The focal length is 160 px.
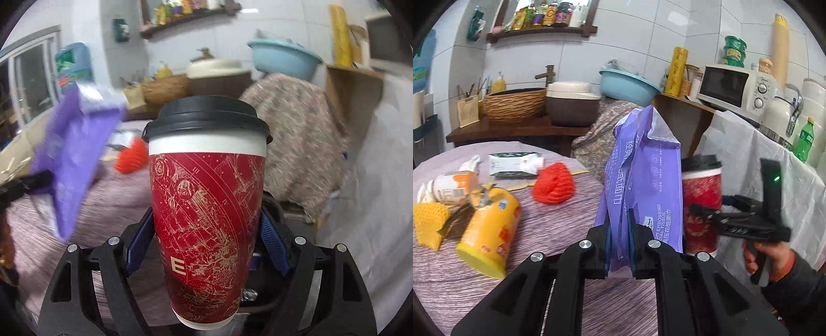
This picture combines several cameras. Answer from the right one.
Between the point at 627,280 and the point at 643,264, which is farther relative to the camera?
the point at 627,280

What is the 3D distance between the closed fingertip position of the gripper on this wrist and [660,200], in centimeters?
4.4

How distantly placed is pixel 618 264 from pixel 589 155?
2.101 ft

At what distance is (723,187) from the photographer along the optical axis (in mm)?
514

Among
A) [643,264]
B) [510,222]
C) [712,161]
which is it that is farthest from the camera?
[712,161]

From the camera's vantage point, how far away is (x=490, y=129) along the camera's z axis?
1.661 feet

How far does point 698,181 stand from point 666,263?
0.576ft

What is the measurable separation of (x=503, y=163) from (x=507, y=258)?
198mm

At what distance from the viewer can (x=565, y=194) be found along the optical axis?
0.877 ft

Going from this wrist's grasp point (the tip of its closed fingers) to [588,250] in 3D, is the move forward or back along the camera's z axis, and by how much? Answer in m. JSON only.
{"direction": "back", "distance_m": 0.057}

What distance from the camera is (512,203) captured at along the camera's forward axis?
185mm

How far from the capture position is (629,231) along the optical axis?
3.67 inches

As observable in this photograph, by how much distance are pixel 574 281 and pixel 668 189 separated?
0.13 m

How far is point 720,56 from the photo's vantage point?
0.63 metres

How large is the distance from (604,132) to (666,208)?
577 millimetres

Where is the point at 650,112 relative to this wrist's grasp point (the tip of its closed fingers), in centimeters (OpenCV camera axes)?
(2.9, -9.3, 1.1)

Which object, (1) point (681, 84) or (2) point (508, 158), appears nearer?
(2) point (508, 158)

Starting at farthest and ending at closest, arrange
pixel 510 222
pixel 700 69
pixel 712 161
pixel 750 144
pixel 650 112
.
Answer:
pixel 700 69
pixel 750 144
pixel 712 161
pixel 510 222
pixel 650 112

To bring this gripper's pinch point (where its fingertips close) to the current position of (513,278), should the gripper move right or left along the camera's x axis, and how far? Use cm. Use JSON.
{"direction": "left", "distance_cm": 4.7}

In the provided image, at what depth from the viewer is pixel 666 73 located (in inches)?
39.08

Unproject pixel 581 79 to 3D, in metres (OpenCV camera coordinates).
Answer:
(-0.254, -0.624, 0.900)

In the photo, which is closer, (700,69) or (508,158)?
(508,158)

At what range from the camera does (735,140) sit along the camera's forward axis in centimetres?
47.7

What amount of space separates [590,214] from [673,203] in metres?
0.16

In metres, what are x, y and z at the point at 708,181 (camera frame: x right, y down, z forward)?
(0.126, 0.012, 0.202)

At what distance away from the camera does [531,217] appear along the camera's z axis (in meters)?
0.23

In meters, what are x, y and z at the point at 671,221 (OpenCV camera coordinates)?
(0.046, 0.043, 0.132)
